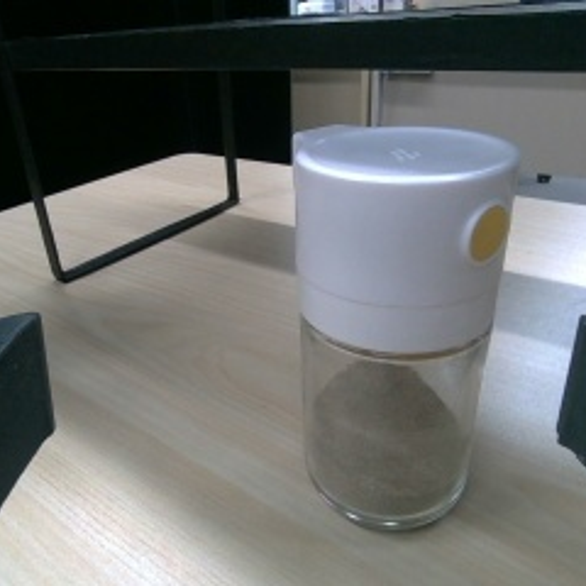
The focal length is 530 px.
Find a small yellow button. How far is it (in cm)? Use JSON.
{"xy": [491, 225], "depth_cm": 13.3}
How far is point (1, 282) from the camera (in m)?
0.391
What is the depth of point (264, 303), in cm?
33.8
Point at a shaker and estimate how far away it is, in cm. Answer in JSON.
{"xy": [406, 189], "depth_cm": 12.4}
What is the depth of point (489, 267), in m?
0.138
